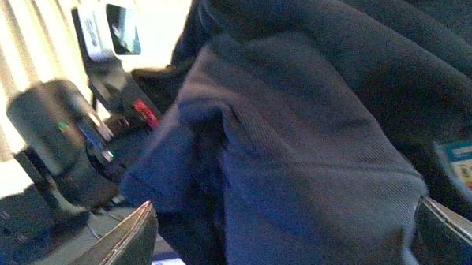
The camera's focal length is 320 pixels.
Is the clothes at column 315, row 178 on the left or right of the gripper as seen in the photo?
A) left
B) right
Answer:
B
